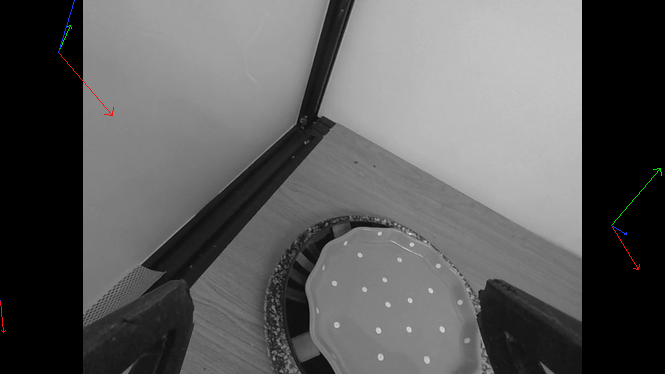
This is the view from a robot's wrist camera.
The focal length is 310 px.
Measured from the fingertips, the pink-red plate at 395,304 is 270 millimeters away.
